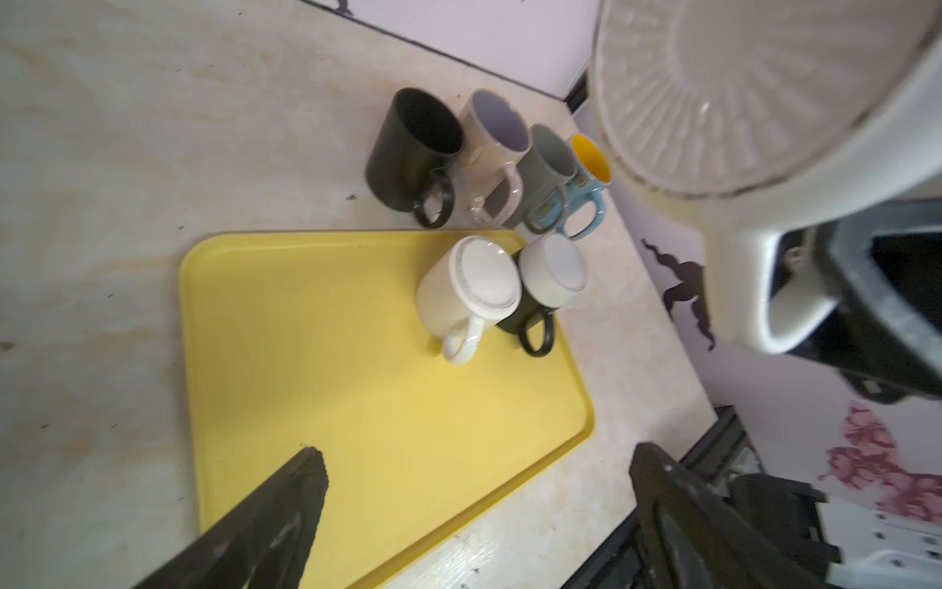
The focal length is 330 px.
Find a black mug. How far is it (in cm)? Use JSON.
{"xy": [404, 142], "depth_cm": 31.3}
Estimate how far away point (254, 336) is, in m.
0.259
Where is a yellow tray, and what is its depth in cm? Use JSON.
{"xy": [315, 364], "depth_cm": 27.4}
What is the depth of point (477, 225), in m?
0.453
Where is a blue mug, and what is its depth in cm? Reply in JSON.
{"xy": [590, 180], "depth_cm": 44.7}
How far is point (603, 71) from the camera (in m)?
0.107
